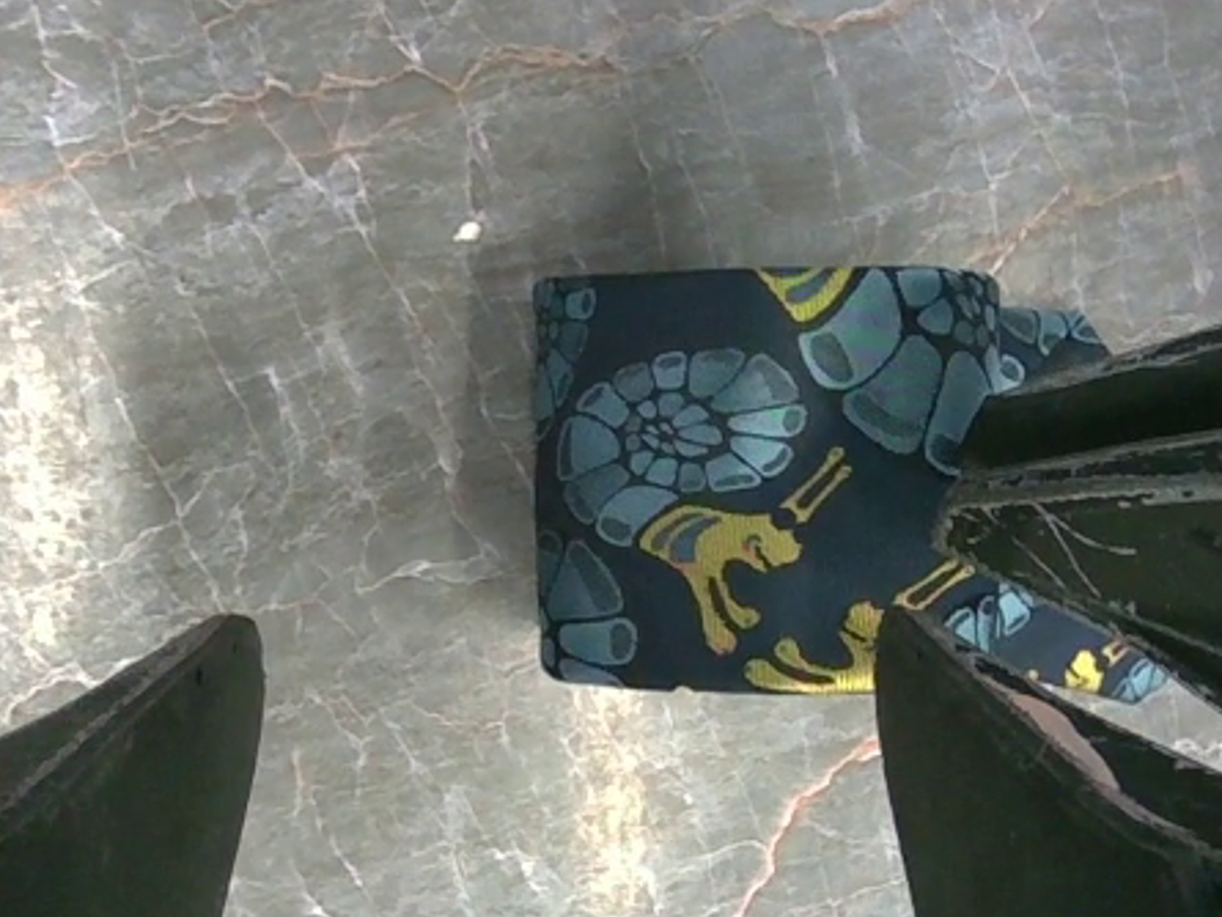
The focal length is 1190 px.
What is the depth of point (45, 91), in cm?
19.9
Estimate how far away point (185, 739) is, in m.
0.118
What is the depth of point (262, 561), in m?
0.221
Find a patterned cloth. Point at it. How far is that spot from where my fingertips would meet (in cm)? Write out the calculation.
Where the fingertips would meet: pixel (563, 640), depth ≈ 14.9 cm
Patterned cloth: pixel (759, 393), depth ≈ 18.1 cm
Ahead = object depth - fingertip depth = 18.1 - 14.9 = 3.2 cm
Right of the fingertips ≈ 2.9 cm
Down from the fingertips ≈ -3.4 cm
Distance = √(ahead² + right² + down²) = √(3.2² + 2.9² + (-3.4)²) = 5.5 cm
